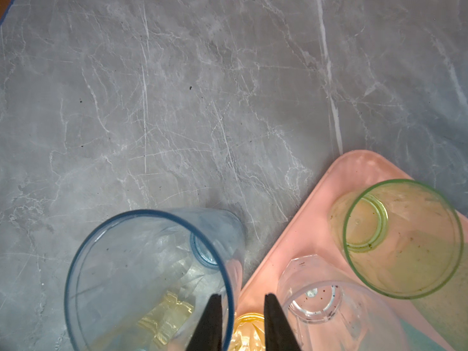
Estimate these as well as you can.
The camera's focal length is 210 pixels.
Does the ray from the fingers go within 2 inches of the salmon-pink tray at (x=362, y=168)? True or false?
False.
